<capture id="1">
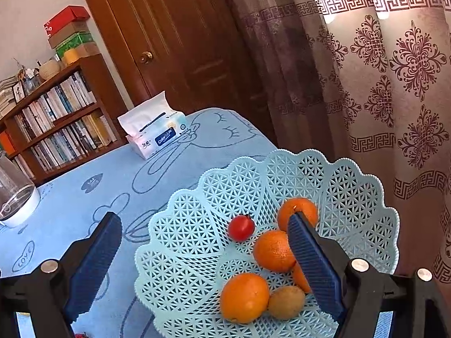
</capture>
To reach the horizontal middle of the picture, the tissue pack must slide right.
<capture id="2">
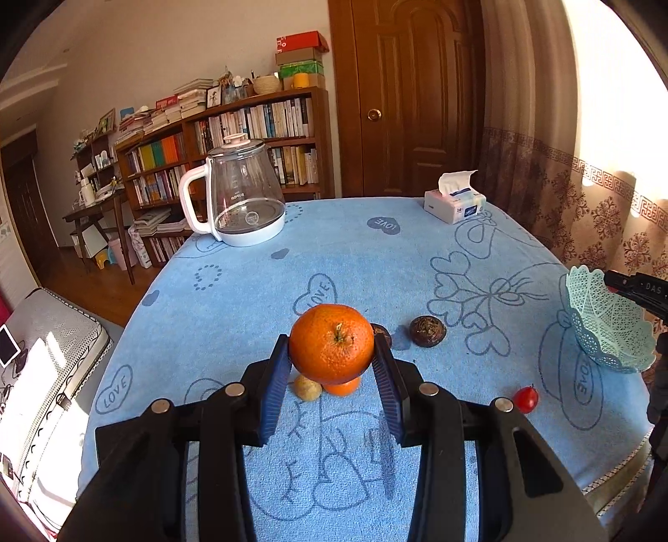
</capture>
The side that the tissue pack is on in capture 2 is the right.
